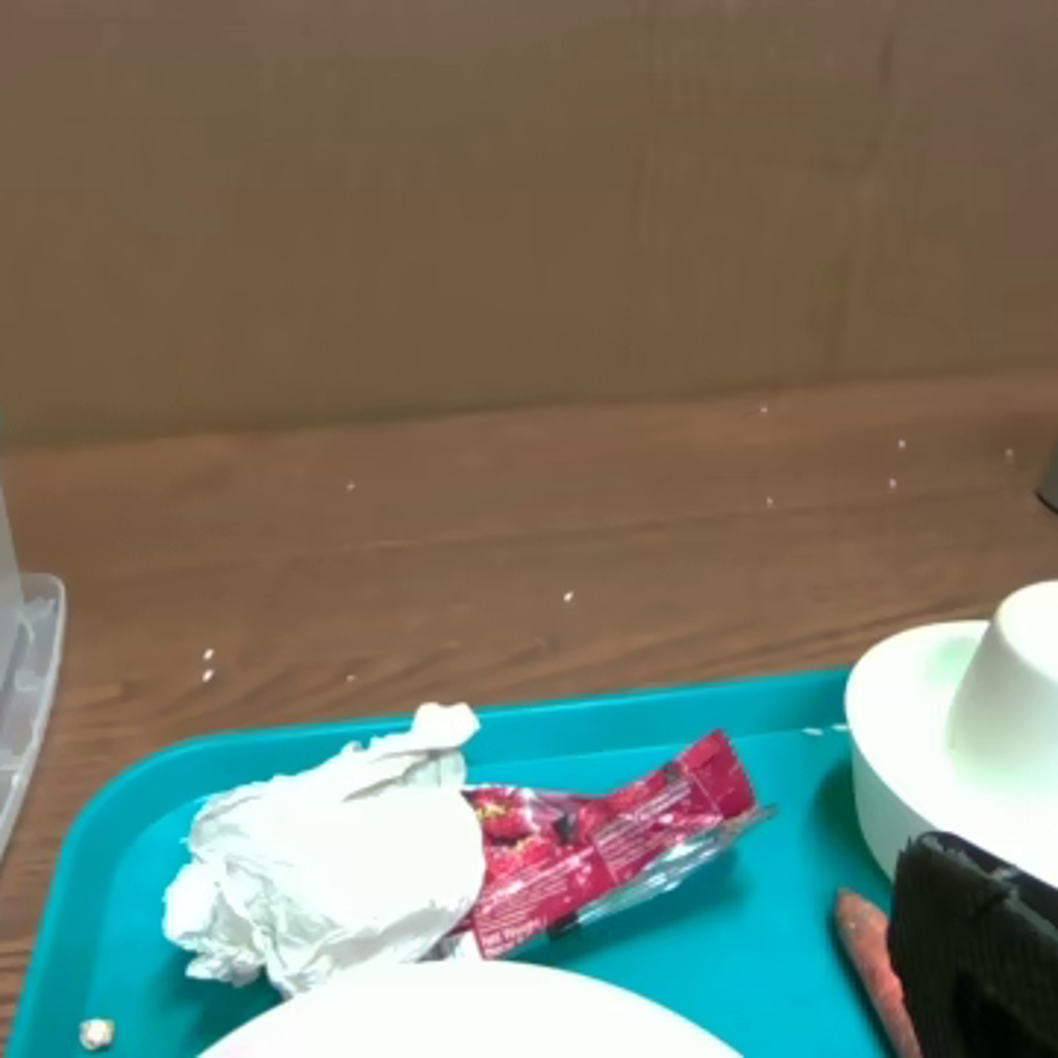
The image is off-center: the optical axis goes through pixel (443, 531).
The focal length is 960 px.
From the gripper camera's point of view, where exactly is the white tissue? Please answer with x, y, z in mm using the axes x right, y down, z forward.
(-29, 92, 252)

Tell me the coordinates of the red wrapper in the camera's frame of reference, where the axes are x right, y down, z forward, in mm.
(43, 94, 280)

